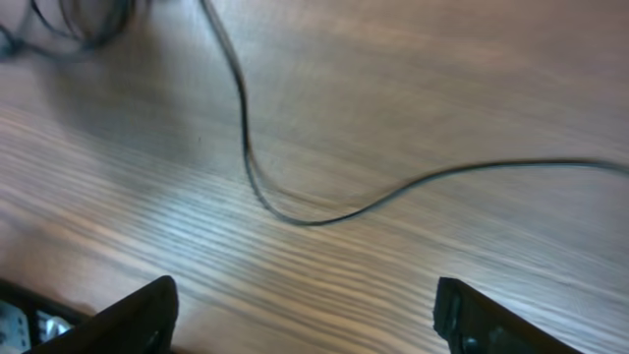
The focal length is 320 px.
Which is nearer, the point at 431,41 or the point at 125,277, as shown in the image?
the point at 431,41

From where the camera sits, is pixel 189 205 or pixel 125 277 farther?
pixel 125 277

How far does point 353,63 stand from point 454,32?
0.216 feet

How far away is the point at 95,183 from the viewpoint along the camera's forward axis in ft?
1.025

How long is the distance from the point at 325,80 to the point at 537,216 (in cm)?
17.5

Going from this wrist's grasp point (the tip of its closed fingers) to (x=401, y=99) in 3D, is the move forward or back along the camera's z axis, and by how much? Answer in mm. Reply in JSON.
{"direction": "forward", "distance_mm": 124}

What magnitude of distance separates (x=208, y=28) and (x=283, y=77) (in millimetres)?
69

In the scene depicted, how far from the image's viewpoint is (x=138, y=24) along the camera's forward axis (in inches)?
9.94

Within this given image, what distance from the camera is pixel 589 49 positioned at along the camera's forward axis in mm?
185

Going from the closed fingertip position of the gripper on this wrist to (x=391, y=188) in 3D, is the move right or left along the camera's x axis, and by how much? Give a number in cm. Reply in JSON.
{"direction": "right", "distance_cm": 6.0}

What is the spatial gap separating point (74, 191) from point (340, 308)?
290 mm

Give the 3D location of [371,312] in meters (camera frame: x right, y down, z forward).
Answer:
(0.051, 0.117, 0.273)

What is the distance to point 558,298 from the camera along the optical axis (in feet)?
0.753

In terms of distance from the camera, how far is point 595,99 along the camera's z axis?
0.627ft

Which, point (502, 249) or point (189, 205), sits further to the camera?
point (189, 205)

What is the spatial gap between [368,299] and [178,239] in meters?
0.185

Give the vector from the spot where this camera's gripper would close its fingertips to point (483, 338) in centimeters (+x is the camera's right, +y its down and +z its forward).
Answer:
(4.0, 0.3, -2.2)

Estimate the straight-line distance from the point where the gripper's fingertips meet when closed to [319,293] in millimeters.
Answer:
200

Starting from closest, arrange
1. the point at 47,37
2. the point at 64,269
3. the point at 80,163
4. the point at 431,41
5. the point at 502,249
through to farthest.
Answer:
1. the point at 431,41
2. the point at 502,249
3. the point at 47,37
4. the point at 80,163
5. the point at 64,269

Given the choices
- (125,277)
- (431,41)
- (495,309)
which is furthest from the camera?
(125,277)

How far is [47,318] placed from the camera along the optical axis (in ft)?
1.212

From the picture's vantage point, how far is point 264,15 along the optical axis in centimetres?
22.6

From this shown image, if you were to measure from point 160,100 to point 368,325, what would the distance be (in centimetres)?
26.3

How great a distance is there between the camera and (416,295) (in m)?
0.258

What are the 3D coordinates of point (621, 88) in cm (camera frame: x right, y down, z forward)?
(18.3, -5.2, 18.6)

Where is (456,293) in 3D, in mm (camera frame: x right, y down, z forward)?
(39, 32, 85)

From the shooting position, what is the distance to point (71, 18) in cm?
26.6
